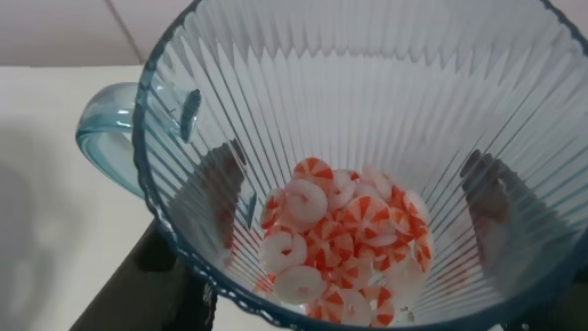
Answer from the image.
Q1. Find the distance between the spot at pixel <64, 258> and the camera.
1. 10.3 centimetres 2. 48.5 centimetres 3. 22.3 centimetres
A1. 3

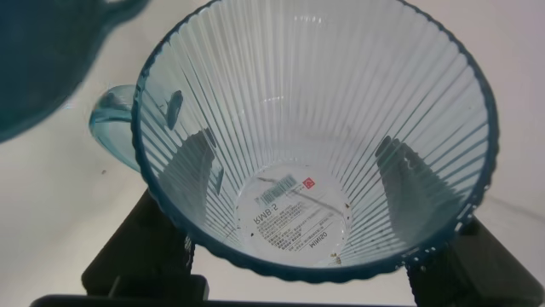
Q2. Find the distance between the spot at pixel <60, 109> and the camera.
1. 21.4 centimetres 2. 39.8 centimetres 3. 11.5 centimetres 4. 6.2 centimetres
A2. 1

